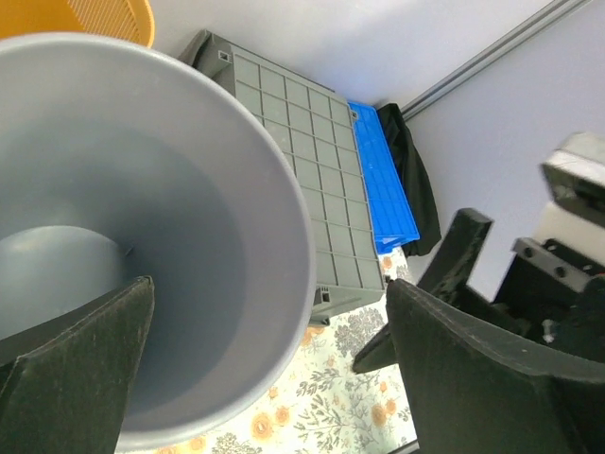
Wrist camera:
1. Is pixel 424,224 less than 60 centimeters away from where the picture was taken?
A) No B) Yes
A
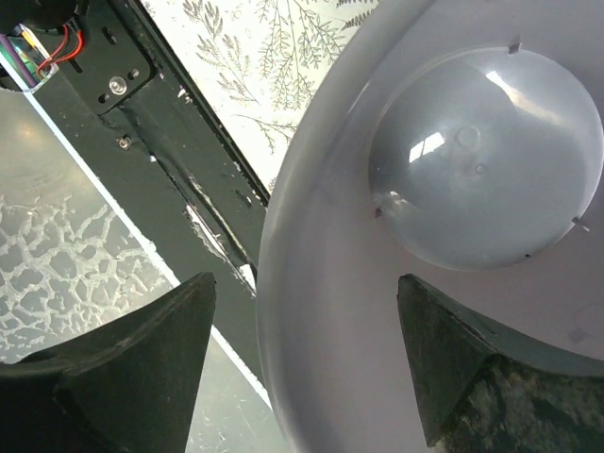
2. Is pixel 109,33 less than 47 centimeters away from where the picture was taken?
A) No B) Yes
B
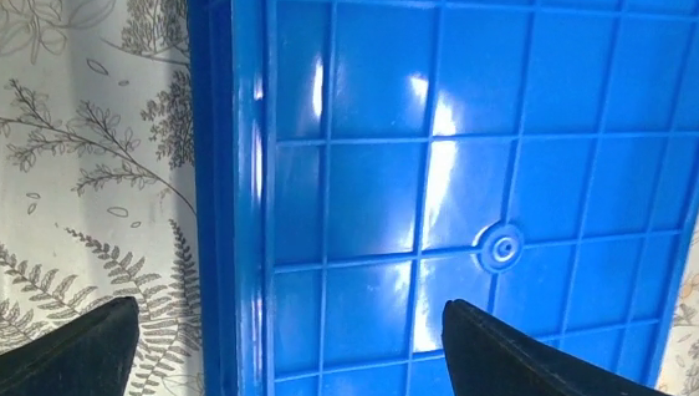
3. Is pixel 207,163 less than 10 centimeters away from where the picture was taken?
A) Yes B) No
B
